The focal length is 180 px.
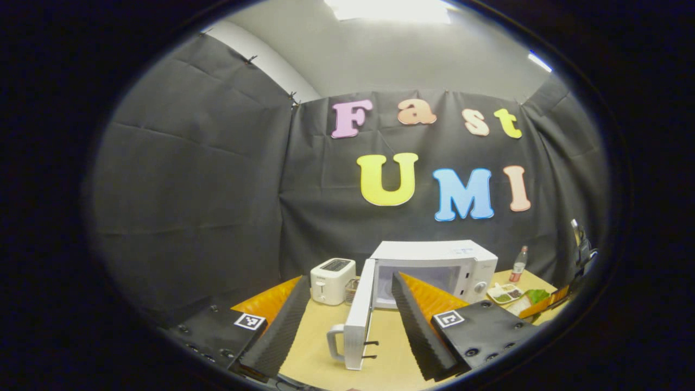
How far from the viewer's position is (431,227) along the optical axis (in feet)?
2.832

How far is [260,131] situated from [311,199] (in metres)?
0.601

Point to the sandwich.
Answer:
(537, 296)

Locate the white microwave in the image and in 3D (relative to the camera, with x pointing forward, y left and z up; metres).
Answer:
(434, 260), at (0.466, -0.271, -0.223)

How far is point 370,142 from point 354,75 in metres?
2.132

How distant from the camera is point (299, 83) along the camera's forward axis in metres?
2.166

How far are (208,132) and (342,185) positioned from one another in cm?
84.5

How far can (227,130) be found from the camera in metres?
0.703

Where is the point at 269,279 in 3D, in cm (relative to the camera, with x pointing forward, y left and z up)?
(86.4, 47.4, -55.7)

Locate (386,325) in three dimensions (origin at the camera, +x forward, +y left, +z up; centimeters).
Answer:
(43.7, -13.1, -49.6)

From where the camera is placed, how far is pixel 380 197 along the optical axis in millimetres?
954

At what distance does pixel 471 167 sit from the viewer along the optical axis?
2.705ft

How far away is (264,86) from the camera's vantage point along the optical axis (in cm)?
90.5

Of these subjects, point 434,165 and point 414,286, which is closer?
point 414,286

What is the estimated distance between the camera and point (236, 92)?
0.701m

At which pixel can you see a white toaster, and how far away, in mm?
(332, 280), 587 mm

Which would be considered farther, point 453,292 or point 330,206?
point 330,206

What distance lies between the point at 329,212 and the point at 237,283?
713 mm

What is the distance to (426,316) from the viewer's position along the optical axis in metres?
0.072

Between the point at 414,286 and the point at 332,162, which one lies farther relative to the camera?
the point at 332,162
